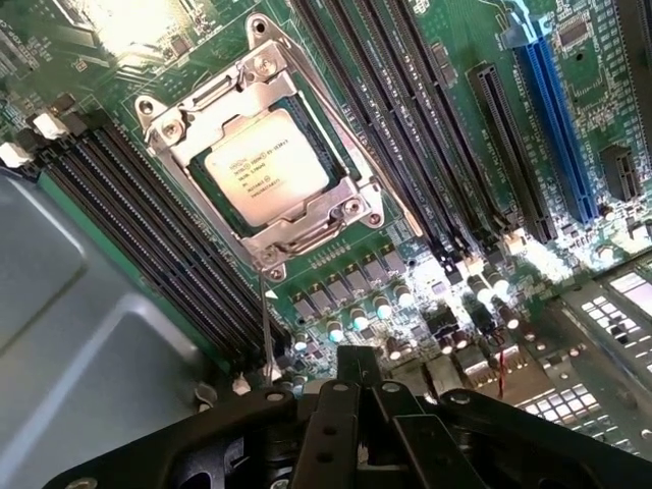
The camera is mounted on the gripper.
### Tell me the distance from the viewpoint to pixel 233,173.
(1) 17.1 cm
(2) 33.0 cm
1

### Tell me the distance from the viewpoint to pixel 589,417.
(1) 18.3 cm
(2) 11.7 cm
1

### Tell me the distance from the viewpoint to pixel 290,430.
(1) 17.1 cm
(2) 47.4 cm
(3) 28.5 cm
(4) 10.3 cm
4

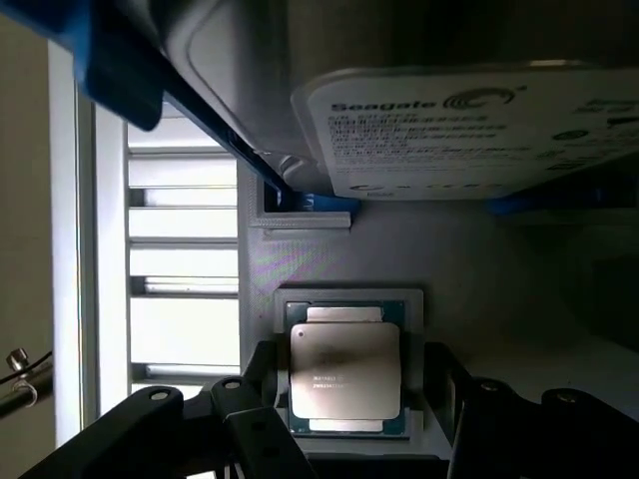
### Tell me the distance from the viewpoint to pixel 236,265.
(1) 17.1 cm
(2) 37.1 cm
1

### Tell me the distance from the viewpoint to pixel 326,246.
(1) 16.2 cm
(2) 33.7 cm
1

### Tell me the distance from the viewpoint to pixel 61,172.
(1) 10.9 cm
(2) 44.1 cm
(3) 17.4 cm
(4) 27.7 cm
3

